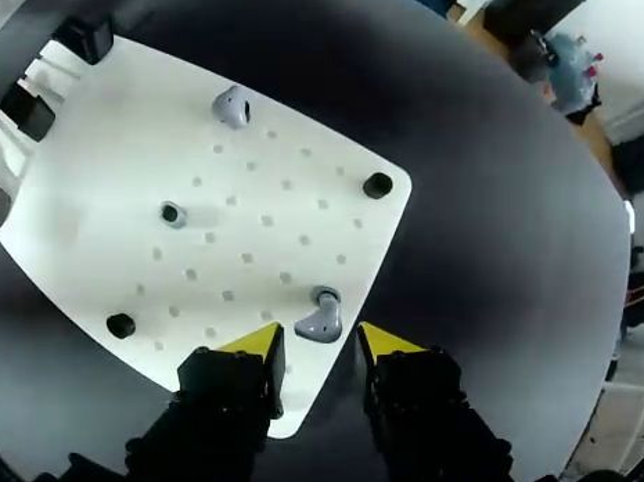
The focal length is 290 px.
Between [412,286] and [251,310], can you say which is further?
[412,286]

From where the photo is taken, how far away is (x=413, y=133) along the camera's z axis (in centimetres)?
16.7

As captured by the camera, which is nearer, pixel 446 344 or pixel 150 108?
pixel 150 108

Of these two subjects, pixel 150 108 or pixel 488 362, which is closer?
pixel 150 108

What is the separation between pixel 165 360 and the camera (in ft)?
0.39

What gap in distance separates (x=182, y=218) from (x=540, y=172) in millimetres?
262

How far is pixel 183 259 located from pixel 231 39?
0.460 feet

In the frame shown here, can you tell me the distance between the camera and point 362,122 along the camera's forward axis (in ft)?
0.53

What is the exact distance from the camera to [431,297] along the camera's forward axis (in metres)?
0.16

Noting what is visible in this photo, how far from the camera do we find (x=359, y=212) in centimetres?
14.8

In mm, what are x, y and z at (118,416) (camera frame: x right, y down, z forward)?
(-114, 101, 113)

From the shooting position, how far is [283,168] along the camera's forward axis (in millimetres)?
142

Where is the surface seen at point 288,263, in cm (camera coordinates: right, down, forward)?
(-1.6, 1.1, 13.7)

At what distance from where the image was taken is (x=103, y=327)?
0.11m

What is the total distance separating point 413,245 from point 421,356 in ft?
0.27

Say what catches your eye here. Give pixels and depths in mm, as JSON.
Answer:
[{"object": "grey earbud", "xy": [320, 313], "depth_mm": 108}]

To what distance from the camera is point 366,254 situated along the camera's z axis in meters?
0.15

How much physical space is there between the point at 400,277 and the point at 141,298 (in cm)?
13.3
